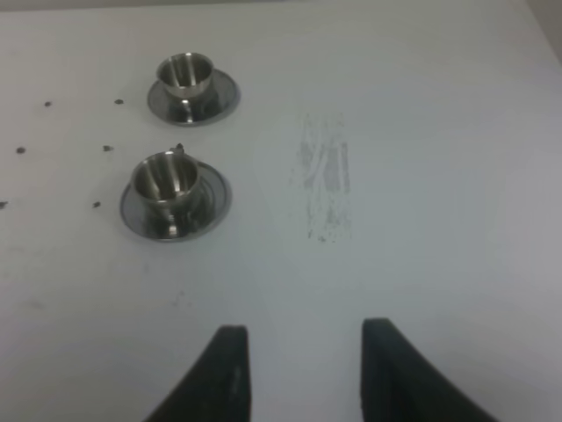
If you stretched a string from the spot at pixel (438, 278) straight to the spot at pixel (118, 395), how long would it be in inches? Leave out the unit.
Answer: 9.9
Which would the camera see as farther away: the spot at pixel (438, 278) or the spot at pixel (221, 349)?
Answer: spot at pixel (438, 278)
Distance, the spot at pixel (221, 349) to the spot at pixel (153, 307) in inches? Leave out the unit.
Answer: 12.6
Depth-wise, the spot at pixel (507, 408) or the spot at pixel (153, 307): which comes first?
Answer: spot at pixel (507, 408)
